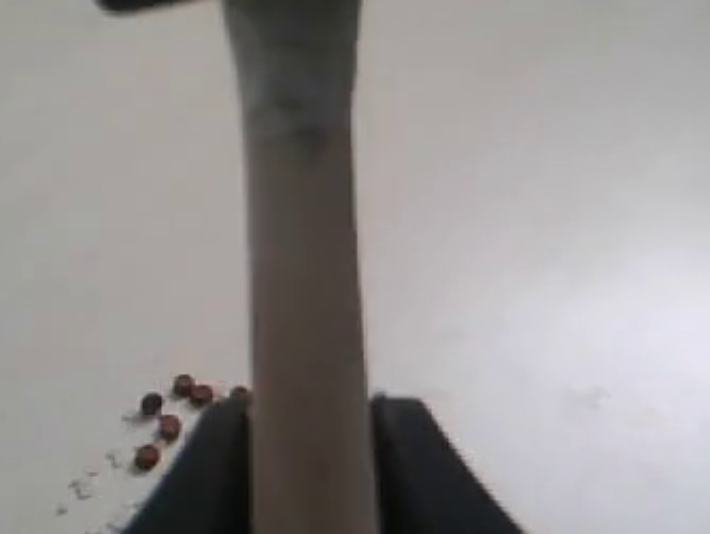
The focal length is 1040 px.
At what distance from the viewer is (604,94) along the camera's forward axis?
0.576m

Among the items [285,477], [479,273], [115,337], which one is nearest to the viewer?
[285,477]

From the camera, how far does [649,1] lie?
0.694m

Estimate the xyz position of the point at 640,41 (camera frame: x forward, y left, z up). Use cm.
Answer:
(63.9, -17.3, 13.7)

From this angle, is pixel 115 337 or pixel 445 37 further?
pixel 445 37

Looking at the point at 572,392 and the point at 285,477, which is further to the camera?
the point at 572,392

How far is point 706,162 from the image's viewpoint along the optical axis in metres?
0.530

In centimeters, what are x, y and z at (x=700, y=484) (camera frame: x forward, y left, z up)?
(35.9, -11.3, -7.1)

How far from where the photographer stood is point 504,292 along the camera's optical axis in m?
0.425

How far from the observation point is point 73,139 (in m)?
0.473

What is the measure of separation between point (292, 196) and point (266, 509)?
0.095 ft

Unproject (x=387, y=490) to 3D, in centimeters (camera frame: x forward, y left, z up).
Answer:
(9.7, -0.3, -2.0)

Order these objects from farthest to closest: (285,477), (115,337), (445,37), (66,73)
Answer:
(445,37), (66,73), (115,337), (285,477)

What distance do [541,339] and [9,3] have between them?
361 millimetres

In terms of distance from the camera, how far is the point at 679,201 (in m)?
0.498

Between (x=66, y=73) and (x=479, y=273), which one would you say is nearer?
(x=479, y=273)

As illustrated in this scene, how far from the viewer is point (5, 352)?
1.185ft

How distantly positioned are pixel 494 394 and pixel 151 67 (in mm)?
268

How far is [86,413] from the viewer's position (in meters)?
0.344

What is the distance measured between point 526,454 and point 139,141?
9.13 inches

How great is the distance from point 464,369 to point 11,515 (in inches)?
6.45

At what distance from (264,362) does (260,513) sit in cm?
1.3

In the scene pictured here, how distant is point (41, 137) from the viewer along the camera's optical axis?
1.545 feet
